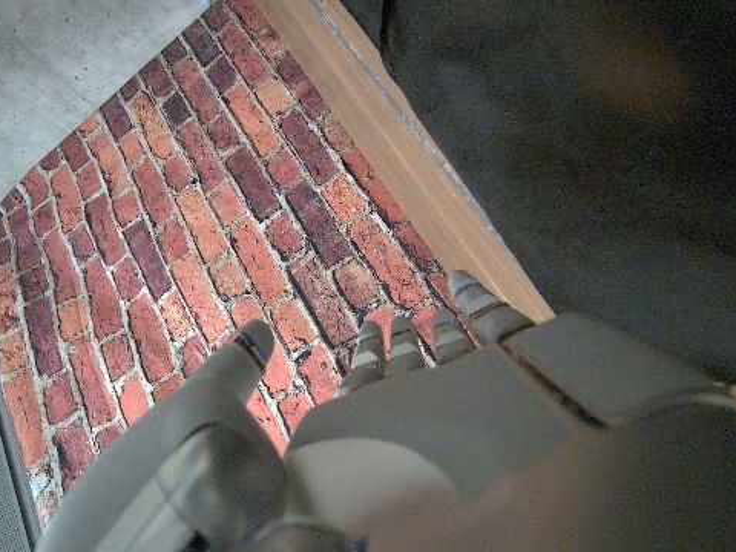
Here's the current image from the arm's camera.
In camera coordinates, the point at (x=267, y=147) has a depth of 741 mm.
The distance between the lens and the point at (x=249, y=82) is 797 mm.
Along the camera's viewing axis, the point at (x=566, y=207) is 213 mm out.
